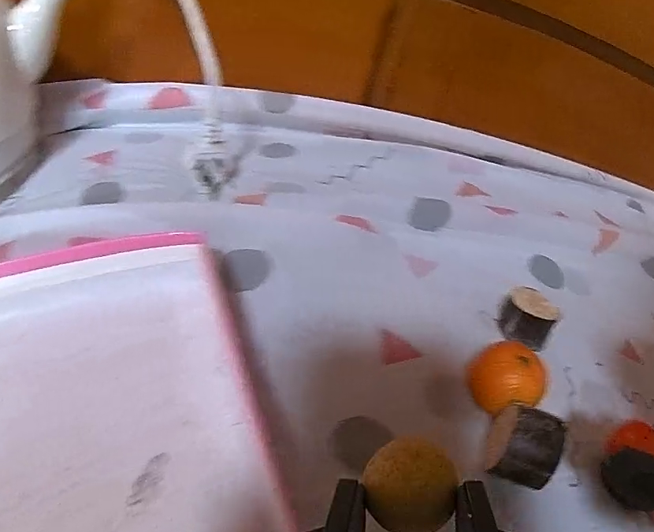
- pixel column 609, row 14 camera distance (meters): 0.366
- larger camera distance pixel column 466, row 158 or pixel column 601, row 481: pixel column 466, row 158
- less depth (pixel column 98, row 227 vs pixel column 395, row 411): pixel column 395, row 411
